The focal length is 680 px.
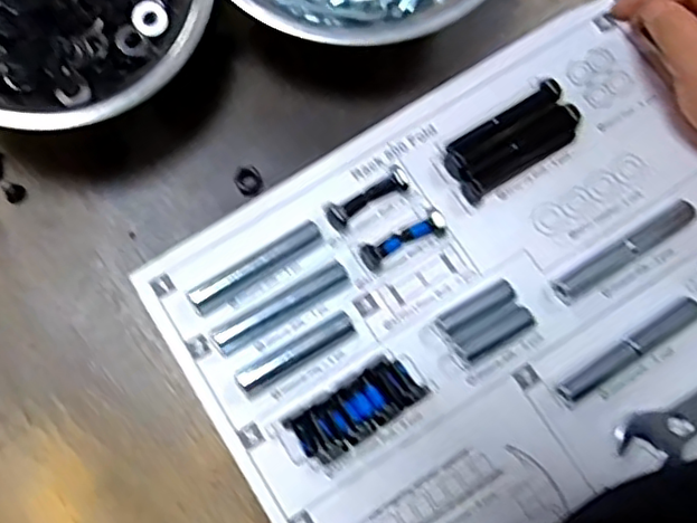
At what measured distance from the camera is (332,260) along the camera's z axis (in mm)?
419

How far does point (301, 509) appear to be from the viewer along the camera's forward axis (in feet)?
1.29

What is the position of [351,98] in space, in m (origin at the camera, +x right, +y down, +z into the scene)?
(0.001, -0.109, 0.451)

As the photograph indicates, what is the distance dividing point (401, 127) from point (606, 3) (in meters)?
0.17

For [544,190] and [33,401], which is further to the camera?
[544,190]

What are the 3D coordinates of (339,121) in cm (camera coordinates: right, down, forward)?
(-0.7, -9.3, 45.0)

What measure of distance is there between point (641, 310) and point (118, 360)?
0.32 metres

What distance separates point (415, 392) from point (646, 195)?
0.19 m

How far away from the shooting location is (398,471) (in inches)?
16.01

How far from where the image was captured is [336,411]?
1.308ft

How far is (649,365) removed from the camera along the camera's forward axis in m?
0.44

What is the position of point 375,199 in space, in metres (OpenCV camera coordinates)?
(0.015, -0.040, 0.432)

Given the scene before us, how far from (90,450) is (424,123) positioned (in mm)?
290

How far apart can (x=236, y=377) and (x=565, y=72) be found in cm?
29.2

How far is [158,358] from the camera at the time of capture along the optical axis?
1.309 ft

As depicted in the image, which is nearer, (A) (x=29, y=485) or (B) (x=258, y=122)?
(A) (x=29, y=485)

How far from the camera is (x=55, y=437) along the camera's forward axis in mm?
385

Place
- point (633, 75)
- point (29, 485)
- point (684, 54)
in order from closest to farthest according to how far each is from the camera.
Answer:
point (29, 485) → point (684, 54) → point (633, 75)

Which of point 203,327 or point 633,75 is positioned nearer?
point 203,327

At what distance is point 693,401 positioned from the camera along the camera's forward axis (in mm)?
438

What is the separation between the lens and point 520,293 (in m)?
0.44

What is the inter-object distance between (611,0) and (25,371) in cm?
45.2

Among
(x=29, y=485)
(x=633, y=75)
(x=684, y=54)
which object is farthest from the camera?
(x=633, y=75)
